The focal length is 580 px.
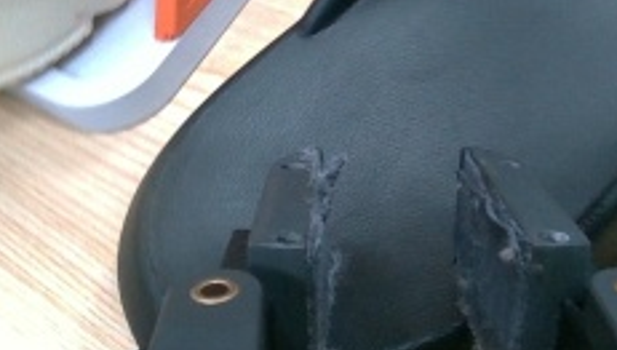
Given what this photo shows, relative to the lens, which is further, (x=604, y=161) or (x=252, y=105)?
(x=252, y=105)

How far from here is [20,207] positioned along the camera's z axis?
16.4cm

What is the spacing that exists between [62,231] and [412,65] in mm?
100

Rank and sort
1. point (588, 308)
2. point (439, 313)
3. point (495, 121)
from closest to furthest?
point (588, 308) < point (439, 313) < point (495, 121)

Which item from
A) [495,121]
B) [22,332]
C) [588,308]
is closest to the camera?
[588,308]

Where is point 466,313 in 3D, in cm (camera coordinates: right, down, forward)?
(2.5, 2.2, 9.1)

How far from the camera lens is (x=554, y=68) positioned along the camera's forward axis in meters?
0.12

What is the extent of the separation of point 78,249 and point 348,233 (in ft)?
0.26

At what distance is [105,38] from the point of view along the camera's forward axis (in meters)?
0.17

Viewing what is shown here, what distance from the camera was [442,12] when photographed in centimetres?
14.8

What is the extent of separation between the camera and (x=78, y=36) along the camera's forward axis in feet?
0.55

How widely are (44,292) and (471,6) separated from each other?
0.13 metres

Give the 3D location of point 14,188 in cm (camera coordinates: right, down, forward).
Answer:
(-8.2, 0.4, 16.8)

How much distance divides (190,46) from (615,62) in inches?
4.44

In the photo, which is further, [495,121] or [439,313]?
[495,121]

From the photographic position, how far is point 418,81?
0.13 metres

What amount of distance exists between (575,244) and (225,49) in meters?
0.13

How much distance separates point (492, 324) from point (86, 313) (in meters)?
0.10

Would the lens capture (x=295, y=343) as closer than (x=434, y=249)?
Yes

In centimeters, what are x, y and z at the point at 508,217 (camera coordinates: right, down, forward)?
(2.7, 0.6, 7.6)

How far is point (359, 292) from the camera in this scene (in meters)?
0.10

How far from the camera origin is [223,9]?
0.18 metres

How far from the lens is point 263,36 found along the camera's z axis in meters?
0.18
